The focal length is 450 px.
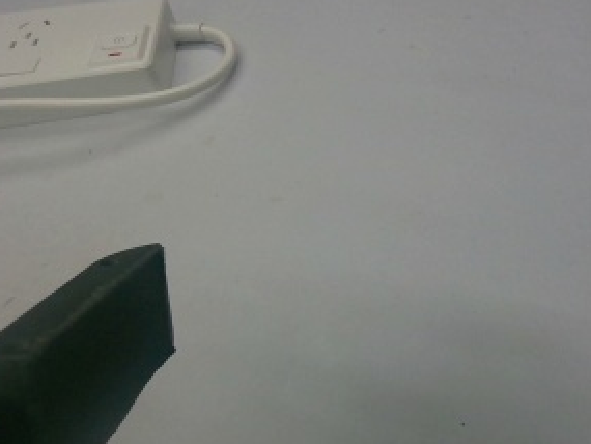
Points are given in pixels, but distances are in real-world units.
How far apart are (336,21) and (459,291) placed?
0.702ft

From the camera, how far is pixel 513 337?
15.1cm

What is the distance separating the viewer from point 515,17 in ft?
0.924

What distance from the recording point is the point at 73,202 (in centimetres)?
22.4

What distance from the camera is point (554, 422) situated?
0.131m

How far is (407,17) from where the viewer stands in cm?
29.6

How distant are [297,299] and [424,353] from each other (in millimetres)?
51

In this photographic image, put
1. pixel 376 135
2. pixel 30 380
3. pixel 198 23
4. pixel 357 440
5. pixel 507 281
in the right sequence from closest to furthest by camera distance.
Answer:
pixel 30 380
pixel 357 440
pixel 507 281
pixel 376 135
pixel 198 23

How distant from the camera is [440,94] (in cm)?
24.1

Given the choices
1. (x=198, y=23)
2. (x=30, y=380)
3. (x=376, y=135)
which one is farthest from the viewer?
(x=198, y=23)

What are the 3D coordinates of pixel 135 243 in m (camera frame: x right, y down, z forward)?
(-0.068, 0.010, 0.203)

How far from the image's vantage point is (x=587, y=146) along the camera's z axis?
203mm

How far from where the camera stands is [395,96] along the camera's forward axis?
0.803 ft

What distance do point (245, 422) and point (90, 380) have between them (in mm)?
88

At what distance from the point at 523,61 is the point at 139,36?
0.725 ft

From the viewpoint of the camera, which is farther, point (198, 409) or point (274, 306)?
point (274, 306)

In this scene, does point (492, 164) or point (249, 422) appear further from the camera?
point (492, 164)

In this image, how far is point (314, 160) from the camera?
0.221 meters

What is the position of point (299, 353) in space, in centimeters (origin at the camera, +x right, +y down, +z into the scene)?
(0.2, 4.7, 15.9)

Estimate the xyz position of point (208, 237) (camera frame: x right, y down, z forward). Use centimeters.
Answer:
(-3.7, 0.7, 19.9)

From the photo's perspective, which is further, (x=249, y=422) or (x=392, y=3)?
(x=392, y=3)

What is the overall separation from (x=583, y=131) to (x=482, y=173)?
0.201 ft

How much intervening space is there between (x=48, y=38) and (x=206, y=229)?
0.171m
